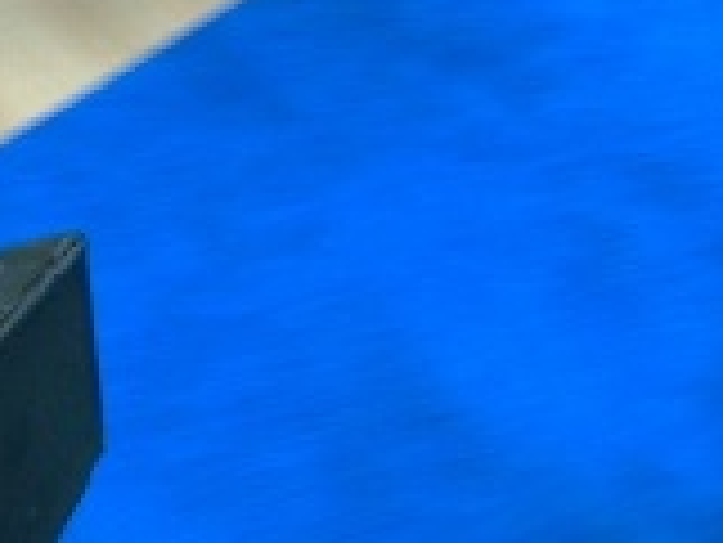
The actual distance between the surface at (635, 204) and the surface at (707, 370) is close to 0.04 m.
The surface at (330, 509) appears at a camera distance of 0.15 m.
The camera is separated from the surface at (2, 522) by 0.08 m.
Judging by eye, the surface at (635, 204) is 0.18 m from the camera.
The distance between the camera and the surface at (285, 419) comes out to 0.16 m.
